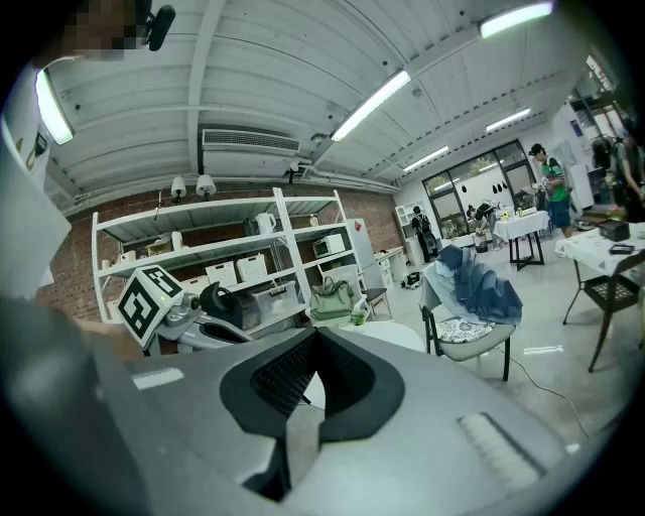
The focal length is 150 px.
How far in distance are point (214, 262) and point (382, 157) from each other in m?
3.819

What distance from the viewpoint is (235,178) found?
6.317ft

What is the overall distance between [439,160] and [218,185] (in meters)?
5.663

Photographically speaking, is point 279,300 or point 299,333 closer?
point 299,333

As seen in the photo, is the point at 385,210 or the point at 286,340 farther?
the point at 385,210

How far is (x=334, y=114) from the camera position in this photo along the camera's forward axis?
5.399 feet

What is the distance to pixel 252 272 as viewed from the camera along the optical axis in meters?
1.380

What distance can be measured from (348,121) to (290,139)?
801mm

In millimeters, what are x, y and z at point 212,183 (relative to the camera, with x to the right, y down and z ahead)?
(-1118, -724, 1297)

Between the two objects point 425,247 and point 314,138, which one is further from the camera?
point 425,247

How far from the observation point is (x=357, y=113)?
1.328 metres

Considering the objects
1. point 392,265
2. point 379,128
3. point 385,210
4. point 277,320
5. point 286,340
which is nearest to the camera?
point 286,340

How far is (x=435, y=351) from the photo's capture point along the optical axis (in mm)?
586

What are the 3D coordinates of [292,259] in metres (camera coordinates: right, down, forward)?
(-0.307, 0.059, 1.649)

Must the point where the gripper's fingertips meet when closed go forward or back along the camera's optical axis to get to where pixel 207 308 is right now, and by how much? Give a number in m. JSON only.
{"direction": "forward", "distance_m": 0.548}

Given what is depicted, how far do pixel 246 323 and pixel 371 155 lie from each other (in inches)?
147.37

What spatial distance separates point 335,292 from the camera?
1.564 metres

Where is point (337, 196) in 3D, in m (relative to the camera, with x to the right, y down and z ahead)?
(0.250, -0.892, 2.246)

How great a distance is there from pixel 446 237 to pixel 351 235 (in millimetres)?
3890

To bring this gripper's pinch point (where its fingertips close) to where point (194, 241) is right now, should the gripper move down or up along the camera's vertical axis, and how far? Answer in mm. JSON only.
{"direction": "up", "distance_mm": 215}

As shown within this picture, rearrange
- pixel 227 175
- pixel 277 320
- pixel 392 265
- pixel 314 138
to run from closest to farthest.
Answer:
pixel 277 320 → pixel 314 138 → pixel 227 175 → pixel 392 265

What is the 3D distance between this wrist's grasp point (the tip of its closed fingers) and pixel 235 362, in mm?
61

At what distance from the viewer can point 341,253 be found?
6.859 feet

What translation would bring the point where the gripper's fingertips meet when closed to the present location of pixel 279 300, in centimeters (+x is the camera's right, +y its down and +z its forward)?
(-40.7, 41.8, 136.7)

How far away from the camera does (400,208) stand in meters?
4.226

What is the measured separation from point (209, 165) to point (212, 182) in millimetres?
556

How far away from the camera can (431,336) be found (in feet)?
2.342
